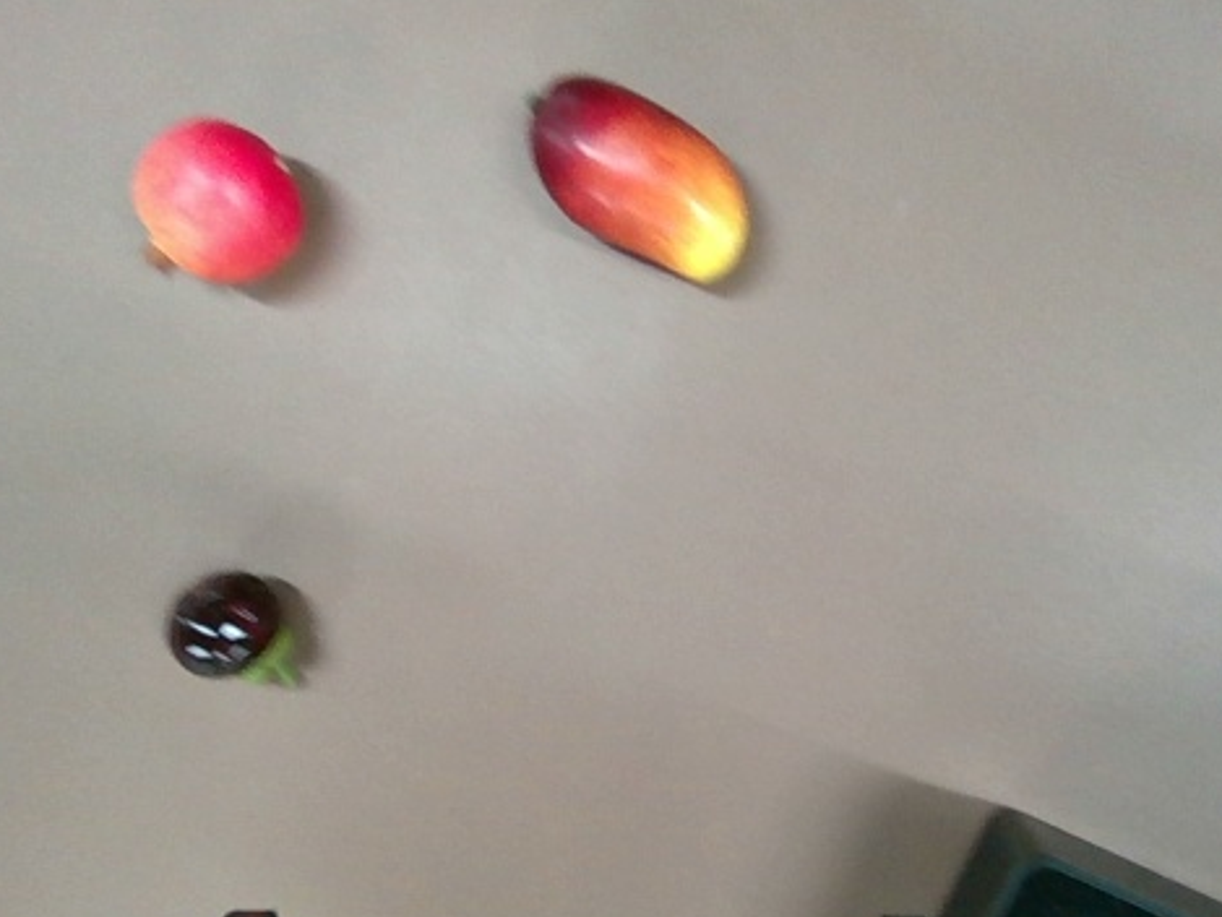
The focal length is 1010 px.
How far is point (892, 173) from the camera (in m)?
0.50
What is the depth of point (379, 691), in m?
0.57
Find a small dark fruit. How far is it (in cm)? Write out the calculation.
Position in the image: (222, 626)
Edge pixels: (168, 629), (290, 629)
Size in the image = 290 - 168 = 122 px
Physical size ≈ 6.3 cm
Distance = focal length · physical size / size in the image = 1010 · 6.3 / 122 = 52.2 cm
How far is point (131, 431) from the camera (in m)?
0.58
